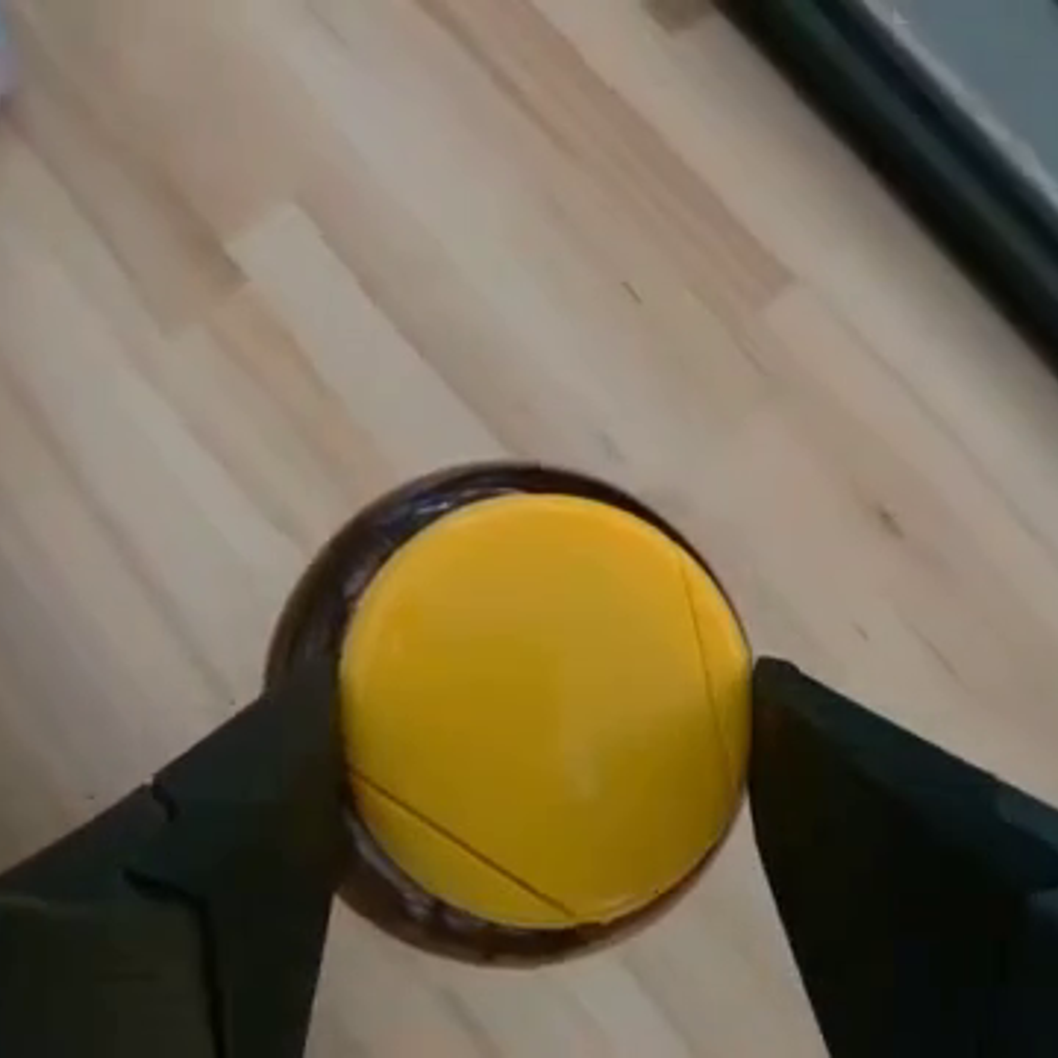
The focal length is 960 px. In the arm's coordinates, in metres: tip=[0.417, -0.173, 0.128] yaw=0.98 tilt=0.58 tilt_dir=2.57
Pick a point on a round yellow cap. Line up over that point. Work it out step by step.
Round yellow cap: pixel (545, 721)
Where the gripper would land: (556, 703)
Gap right in the picture ~ -0.002 m
Gap up in the picture ~ -0.003 m
Picture right, in the arm's axes = (cos(yaw), sin(yaw)) = (cos(0.98), sin(0.98)) = (0.557, 0.830)
Picture up, in the arm's axes = (-sin(yaw), cos(yaw)) = (-0.830, 0.557)
Move = gap right * picture right + gap up * picture up = -0.002 * (0.557, 0.830) + (-0.003) * (-0.830, 0.557) = (0.001, -0.003) m
New position = tip + move = (0.417, -0.173) + (0.001, -0.003) = (0.418, -0.176) m
Distance to move = sqrt(0.001**2 + (-0.003)**2) = 0.003 m
Lined up before the move (within 0.02 m)? 0.003 < 0.02, so yes
